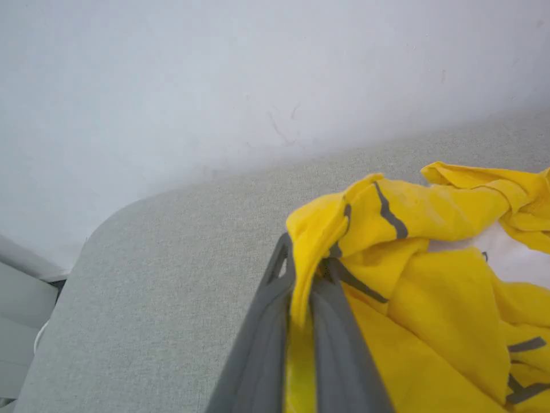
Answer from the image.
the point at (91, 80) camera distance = 0.425 meters.
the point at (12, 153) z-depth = 0.557 meters.
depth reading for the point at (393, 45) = 0.339 meters.
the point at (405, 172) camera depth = 0.291 meters.
